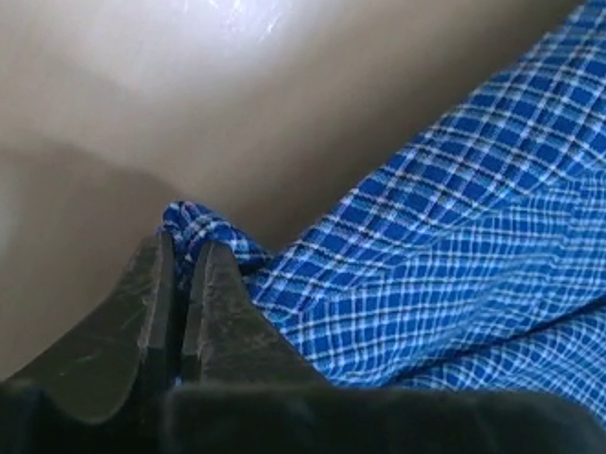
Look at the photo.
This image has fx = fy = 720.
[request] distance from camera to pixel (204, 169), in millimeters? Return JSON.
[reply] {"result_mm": 190}
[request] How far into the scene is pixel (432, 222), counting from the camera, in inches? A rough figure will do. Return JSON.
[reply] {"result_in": 7}
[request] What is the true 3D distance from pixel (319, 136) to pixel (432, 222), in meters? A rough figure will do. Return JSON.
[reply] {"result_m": 0.05}
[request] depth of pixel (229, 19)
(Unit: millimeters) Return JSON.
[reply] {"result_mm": 178}
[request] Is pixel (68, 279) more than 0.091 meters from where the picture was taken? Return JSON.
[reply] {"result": true}
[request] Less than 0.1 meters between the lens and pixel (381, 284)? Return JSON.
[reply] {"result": false}
